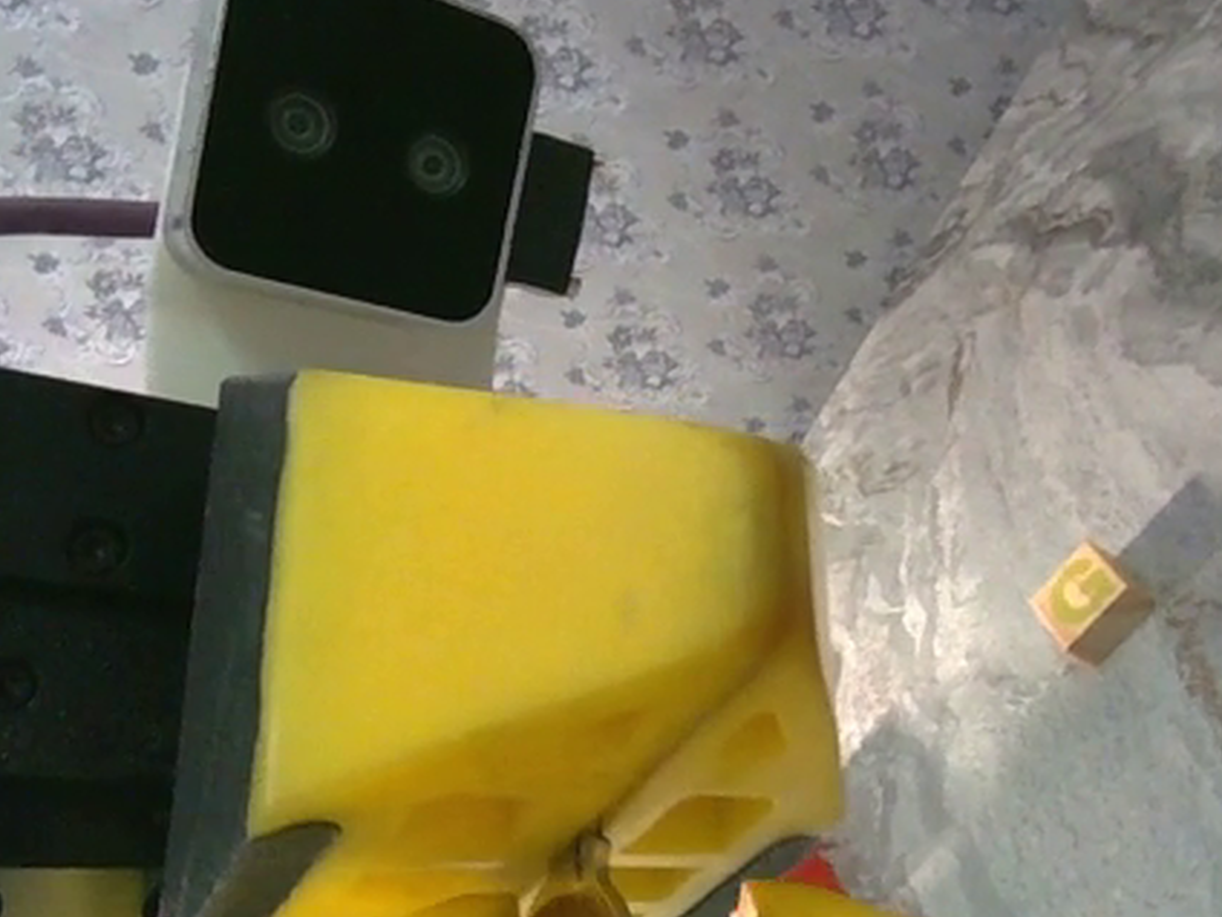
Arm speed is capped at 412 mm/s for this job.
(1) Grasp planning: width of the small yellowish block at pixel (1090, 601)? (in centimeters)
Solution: 3.2 centimeters
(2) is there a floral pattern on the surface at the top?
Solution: Yes, there is.
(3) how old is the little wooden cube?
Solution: Can't tell its age from a photo.
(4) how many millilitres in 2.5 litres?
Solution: 2500 mL
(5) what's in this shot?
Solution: A big yellow and black gripper part in front of a white device with a black face, with a small wooden cube on a grey marbled surface to the right.
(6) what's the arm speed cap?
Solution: 412 mm/s
